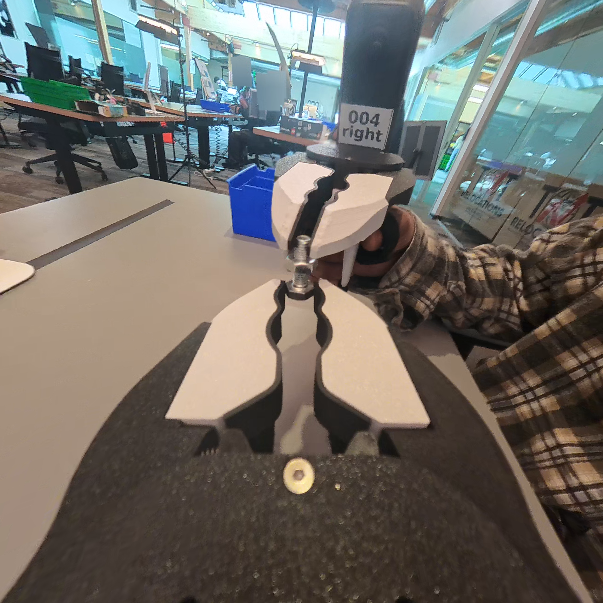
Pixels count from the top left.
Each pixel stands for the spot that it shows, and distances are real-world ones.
how far between the spot at pixel (502, 114) and the spot at pixel (193, 109) -> 3793 mm
How far is the spot at pixel (580, 399) from me, looking through this camera? -> 258 mm
Give me the depth of the spot at pixel (98, 181). -> 2674 mm
Which sits further from the lens, the spot at pixel (502, 114) or the spot at pixel (174, 411)? -> The spot at pixel (502, 114)
I want the one farther from the camera, the spot at pixel (521, 434) or the spot at pixel (193, 109). -> The spot at pixel (193, 109)
